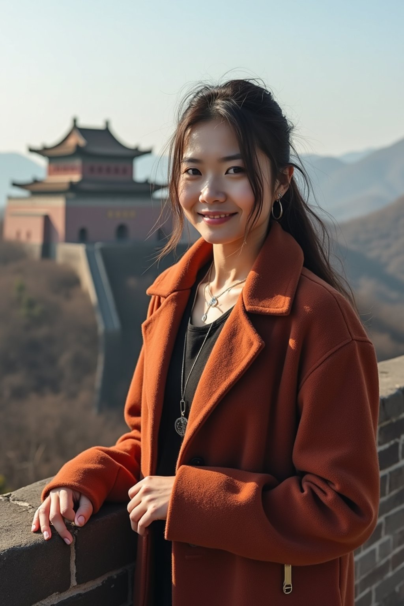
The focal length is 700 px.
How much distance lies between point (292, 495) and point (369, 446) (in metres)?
0.15

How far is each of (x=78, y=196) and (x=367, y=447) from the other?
21.2m

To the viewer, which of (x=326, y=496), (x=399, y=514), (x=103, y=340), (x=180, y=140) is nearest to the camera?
(x=326, y=496)

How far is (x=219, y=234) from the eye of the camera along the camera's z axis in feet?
4.36

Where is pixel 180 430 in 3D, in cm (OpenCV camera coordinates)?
(-4, 24, 135)

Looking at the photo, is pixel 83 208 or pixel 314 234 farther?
pixel 83 208

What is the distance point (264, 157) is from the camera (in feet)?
4.29

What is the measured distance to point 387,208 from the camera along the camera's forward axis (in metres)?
41.7

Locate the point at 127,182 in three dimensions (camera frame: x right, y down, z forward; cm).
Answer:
(-242, -392, 2277)

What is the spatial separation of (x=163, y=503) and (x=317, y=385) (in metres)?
0.35

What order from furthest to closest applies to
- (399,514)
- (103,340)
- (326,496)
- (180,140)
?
(103,340) > (399,514) > (180,140) > (326,496)

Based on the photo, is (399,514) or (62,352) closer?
(399,514)

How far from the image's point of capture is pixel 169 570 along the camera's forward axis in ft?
4.56

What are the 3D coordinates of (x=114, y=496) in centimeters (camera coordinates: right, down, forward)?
(-18, 41, 147)

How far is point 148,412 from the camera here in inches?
54.7

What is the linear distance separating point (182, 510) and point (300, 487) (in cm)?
20

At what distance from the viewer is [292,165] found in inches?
54.1

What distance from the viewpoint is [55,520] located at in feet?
4.42

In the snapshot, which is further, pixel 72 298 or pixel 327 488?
pixel 72 298

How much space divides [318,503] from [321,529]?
0.04 metres

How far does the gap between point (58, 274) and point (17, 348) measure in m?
2.66

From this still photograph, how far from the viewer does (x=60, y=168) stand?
2300cm

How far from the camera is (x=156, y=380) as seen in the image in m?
1.38
